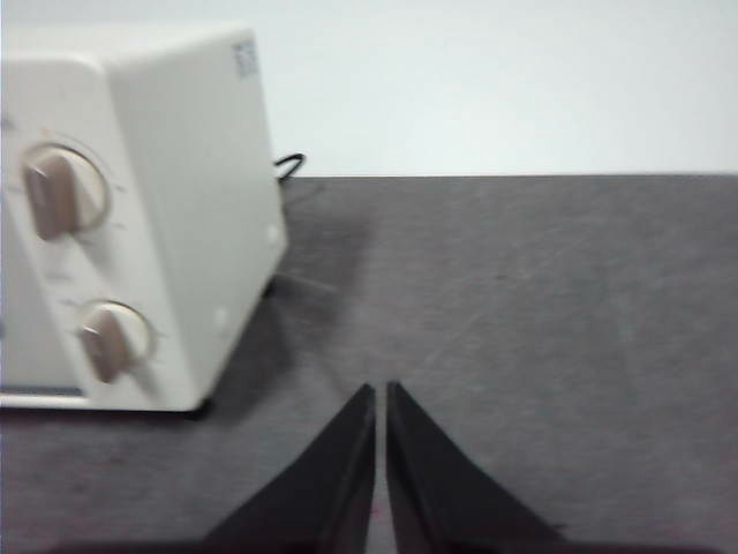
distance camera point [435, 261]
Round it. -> 48 centimeters
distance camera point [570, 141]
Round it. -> 65 centimeters
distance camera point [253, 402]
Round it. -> 32 centimeters
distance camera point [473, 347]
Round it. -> 36 centimeters
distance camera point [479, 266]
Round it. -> 47 centimeters
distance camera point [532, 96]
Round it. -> 63 centimeters
